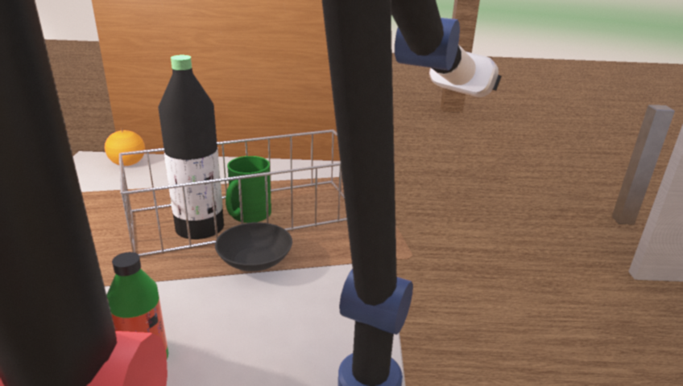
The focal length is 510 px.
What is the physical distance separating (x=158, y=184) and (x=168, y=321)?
440 millimetres

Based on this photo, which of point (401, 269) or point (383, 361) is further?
point (401, 269)

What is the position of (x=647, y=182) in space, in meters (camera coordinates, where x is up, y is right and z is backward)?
(0.044, 1.341, -2.259)

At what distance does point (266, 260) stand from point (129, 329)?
285 millimetres

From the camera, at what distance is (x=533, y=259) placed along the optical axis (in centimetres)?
209.2

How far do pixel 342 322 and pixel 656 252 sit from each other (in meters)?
1.673

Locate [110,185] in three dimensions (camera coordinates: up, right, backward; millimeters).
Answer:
(16, -486, -1083)

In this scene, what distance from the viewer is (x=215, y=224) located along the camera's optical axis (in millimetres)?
884

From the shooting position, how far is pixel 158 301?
0.626 m

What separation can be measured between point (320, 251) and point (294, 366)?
10.28 inches

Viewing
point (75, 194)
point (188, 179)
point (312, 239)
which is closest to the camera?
point (75, 194)

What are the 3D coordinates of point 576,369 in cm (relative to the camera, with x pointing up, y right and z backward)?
(-54.2, 72.0, -157.9)

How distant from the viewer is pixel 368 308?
1.766 feet

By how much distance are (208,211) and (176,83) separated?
0.742 feet

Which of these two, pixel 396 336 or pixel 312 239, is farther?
pixel 312 239

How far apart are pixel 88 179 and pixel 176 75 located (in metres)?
0.441

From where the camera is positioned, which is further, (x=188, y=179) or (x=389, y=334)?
(x=188, y=179)

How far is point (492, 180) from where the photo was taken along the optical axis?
2.722 meters

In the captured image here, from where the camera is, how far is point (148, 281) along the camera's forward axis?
61.3 centimetres

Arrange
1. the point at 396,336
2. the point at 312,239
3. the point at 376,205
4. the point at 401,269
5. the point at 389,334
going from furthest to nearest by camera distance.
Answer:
the point at 401,269 > the point at 312,239 > the point at 396,336 > the point at 389,334 > the point at 376,205

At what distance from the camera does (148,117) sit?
1427mm

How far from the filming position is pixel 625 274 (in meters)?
2.021

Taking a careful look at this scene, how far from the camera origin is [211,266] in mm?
844
